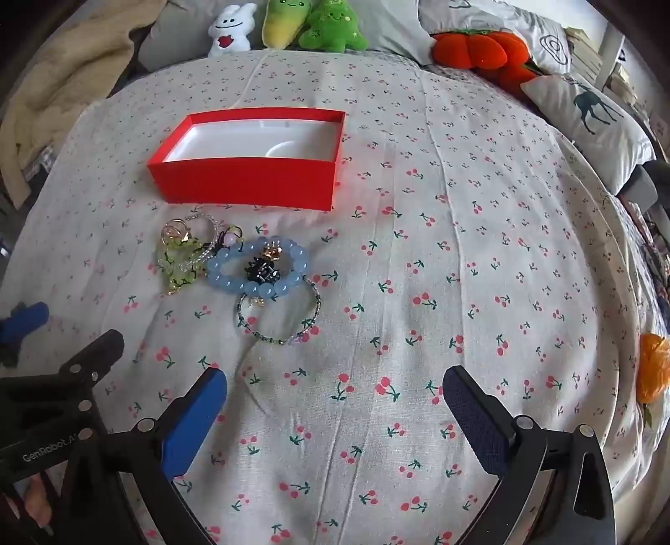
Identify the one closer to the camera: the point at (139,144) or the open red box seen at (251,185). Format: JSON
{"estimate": "open red box seen at (251,185)"}
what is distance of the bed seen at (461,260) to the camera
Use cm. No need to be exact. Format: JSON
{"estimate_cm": 21}
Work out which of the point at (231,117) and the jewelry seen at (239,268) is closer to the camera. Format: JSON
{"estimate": "jewelry seen at (239,268)"}
